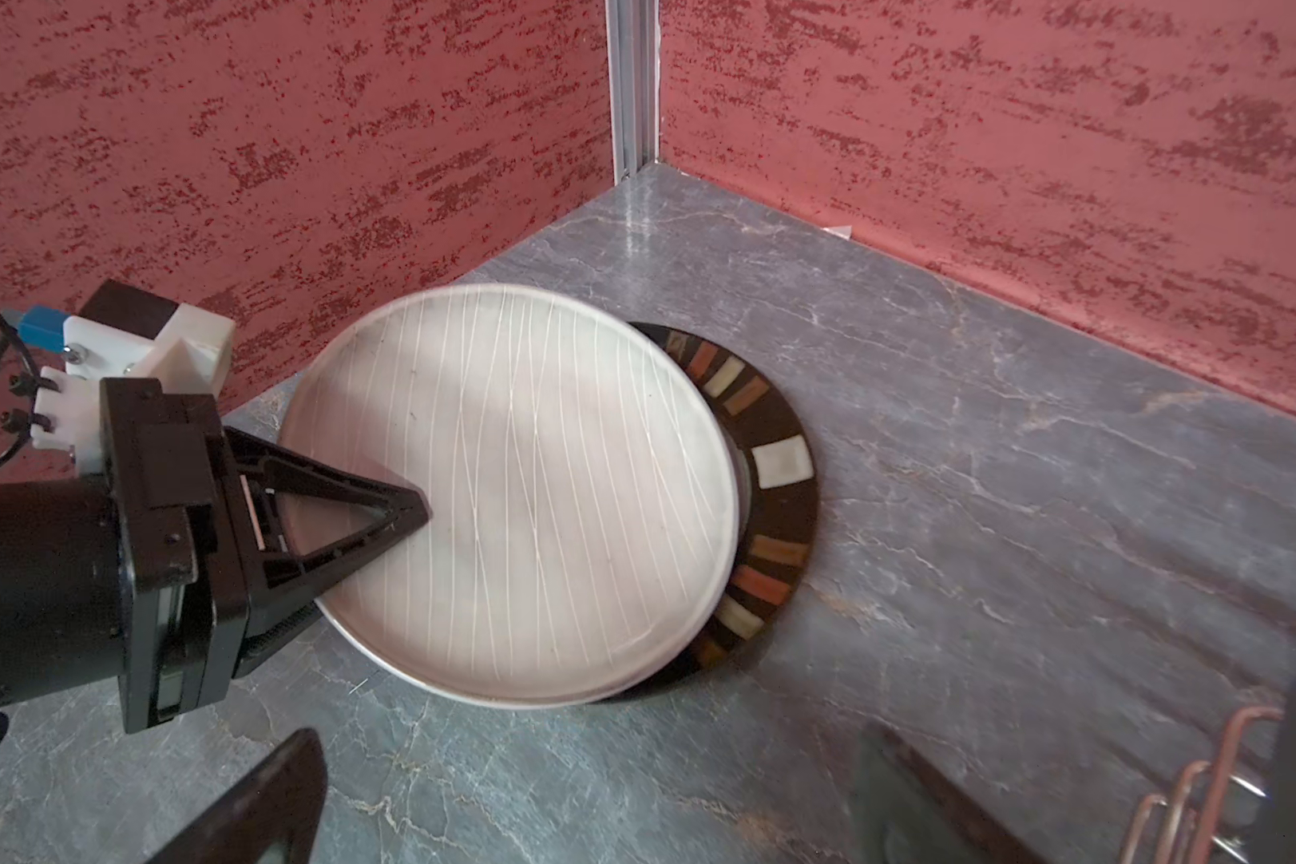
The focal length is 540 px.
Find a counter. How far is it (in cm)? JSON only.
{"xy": [983, 572], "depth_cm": 25.7}
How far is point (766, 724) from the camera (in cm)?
22.8
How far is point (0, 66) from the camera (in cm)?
27.4
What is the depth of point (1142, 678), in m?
0.22
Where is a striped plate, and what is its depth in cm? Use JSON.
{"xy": [777, 478], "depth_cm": 27.6}
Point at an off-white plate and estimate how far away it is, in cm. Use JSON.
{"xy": [528, 505], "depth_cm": 25.3}
